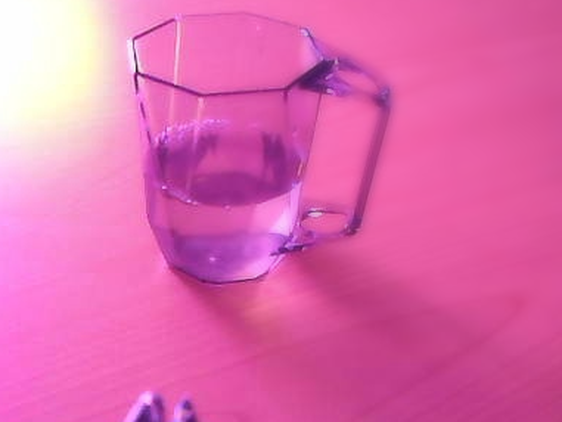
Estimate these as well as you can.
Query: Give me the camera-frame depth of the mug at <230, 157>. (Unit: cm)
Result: 26.3cm
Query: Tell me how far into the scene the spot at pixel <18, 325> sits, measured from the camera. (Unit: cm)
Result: 28.5cm
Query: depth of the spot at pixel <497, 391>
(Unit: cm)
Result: 27.6cm
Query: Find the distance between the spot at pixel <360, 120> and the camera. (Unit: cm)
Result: 43.8cm
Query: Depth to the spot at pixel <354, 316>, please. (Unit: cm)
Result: 30.2cm
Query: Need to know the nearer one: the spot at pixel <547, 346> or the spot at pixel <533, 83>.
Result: the spot at pixel <547, 346>
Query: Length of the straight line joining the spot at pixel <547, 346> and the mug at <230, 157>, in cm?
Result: 15.6cm
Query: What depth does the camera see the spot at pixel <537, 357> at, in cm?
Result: 29.1cm
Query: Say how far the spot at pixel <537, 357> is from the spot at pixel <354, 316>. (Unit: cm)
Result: 7.5cm
